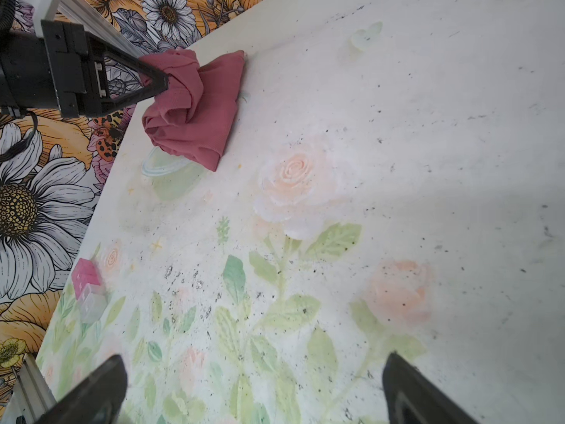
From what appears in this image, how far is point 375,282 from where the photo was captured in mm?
210

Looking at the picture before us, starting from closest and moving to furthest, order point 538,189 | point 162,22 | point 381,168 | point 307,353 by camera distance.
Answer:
point 538,189 < point 307,353 < point 381,168 < point 162,22

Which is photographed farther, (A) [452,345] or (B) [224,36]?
(B) [224,36]

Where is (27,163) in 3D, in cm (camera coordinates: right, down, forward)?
(-55.5, -9.9, 50.7)

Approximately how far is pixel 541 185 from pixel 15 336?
84.6cm

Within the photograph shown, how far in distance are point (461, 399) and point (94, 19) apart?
888 mm

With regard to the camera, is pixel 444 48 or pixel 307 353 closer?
pixel 307 353

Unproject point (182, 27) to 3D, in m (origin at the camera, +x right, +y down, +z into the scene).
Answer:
(-0.233, -0.398, 0.588)

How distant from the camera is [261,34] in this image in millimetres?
426

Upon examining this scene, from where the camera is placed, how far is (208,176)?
37.2 centimetres

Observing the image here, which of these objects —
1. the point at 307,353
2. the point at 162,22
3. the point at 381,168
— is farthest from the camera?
the point at 162,22

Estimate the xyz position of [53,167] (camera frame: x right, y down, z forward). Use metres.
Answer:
(-0.529, -0.096, 0.547)

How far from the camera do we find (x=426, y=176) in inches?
8.63

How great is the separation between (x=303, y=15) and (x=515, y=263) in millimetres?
375

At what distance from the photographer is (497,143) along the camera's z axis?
0.203 meters

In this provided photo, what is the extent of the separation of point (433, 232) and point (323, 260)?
3.35 inches

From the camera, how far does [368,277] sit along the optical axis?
0.701 feet

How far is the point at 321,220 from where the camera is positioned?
0.829ft

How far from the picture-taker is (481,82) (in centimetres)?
22.4

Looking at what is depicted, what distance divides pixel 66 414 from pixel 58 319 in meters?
0.612

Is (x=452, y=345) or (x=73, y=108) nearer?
(x=452, y=345)

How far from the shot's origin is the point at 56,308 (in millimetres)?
504

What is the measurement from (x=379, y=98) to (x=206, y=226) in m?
0.239
